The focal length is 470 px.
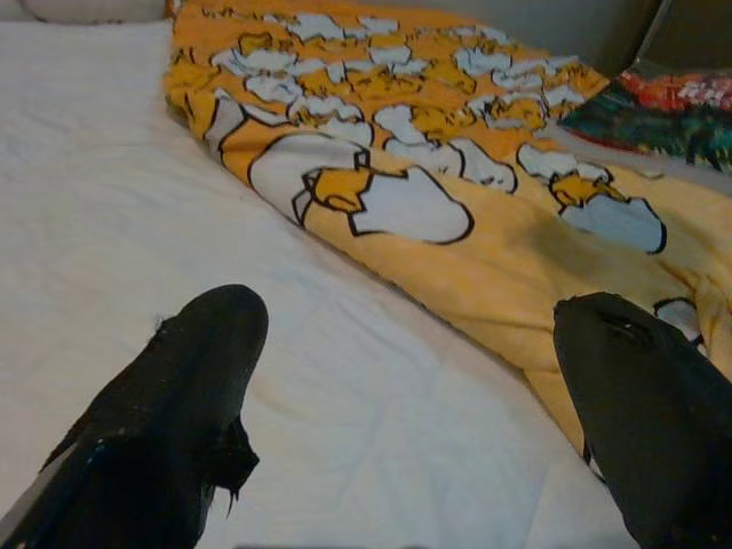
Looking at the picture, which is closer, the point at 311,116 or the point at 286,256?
the point at 286,256

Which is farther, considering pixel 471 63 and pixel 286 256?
pixel 471 63

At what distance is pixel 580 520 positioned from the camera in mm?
308

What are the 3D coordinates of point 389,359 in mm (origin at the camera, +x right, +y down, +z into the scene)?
(15, 66, 369)

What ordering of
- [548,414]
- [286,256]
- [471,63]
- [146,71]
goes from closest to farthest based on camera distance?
1. [548,414]
2. [286,256]
3. [146,71]
4. [471,63]

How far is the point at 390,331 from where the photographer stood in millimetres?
392

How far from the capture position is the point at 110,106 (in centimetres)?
65.7

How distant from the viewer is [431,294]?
396 millimetres

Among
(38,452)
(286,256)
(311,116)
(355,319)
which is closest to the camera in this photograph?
(38,452)

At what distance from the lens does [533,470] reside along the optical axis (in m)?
0.32

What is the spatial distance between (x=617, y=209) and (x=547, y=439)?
0.36 m

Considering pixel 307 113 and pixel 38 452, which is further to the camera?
pixel 307 113

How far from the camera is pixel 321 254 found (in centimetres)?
45.6

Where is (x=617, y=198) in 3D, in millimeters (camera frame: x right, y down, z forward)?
(317, -101, 594)

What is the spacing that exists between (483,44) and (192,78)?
0.72 metres

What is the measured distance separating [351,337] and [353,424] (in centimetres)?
7.7

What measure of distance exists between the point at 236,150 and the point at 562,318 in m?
0.51

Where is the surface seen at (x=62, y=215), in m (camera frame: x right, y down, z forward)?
(-0.304, -0.061, 0.459)

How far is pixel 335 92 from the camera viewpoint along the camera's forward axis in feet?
2.55

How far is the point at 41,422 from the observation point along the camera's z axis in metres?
0.30

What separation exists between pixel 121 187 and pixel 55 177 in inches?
2.88

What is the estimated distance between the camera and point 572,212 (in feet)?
1.85

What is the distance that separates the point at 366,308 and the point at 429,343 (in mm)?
63
